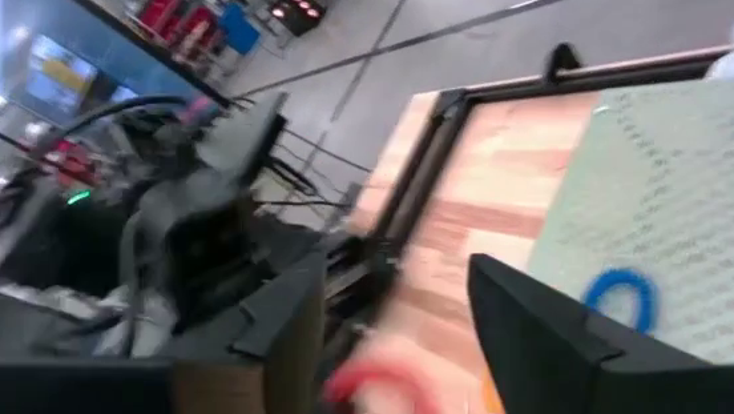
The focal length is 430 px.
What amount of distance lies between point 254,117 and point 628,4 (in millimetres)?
1683

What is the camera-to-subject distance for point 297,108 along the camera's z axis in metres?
3.93

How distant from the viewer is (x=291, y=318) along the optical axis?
74 millimetres

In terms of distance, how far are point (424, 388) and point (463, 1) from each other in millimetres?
2849

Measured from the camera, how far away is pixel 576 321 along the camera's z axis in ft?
0.23

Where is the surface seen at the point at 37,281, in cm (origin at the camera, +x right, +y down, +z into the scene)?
(-19.1, 4.3, 24.4)

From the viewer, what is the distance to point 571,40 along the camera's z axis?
6.380 ft

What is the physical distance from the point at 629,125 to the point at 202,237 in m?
0.34

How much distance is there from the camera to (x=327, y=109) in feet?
11.25

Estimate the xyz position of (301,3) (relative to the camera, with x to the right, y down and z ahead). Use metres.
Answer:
(-0.735, -2.263, 4.717)

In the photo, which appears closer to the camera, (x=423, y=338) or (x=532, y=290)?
(x=532, y=290)

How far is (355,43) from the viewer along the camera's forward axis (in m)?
3.78

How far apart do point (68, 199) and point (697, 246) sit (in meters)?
0.39

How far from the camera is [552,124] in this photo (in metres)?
0.60

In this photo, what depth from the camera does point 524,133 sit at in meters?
0.63

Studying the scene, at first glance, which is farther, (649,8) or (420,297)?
(649,8)

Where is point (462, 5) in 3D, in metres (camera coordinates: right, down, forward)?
(0.623, -1.320, 2.812)

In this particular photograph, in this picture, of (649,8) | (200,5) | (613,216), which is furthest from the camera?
(200,5)

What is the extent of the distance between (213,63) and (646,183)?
19.990ft

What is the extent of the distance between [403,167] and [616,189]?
17.65 inches

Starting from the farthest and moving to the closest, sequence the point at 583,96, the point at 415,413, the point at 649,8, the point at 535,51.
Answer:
1. the point at 535,51
2. the point at 649,8
3. the point at 583,96
4. the point at 415,413

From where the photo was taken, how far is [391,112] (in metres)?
2.72

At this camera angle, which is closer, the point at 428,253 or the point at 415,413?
the point at 415,413
